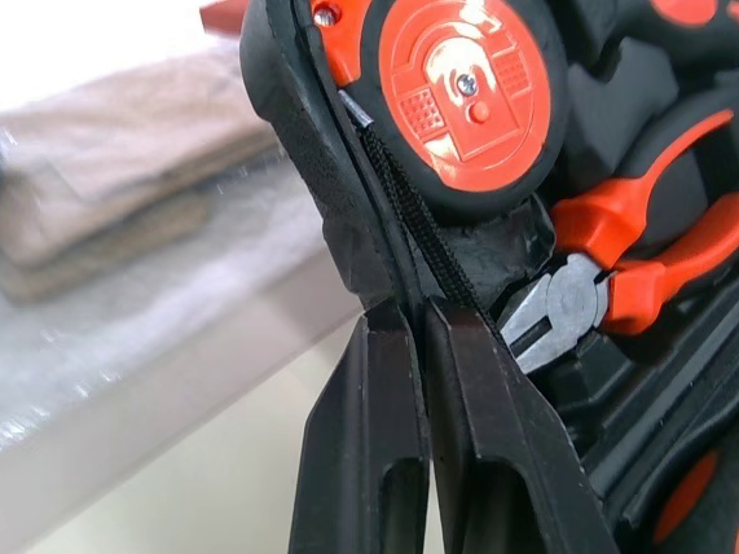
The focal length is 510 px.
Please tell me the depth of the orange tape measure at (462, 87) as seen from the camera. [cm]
10.9 cm or so.

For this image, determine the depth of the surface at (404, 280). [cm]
That's 9.6 cm.

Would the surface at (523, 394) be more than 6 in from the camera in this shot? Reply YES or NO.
NO

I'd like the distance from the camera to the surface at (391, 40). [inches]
4.0 in.

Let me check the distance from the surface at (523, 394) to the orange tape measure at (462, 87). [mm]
Around 70 mm.

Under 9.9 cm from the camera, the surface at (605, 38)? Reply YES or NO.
NO

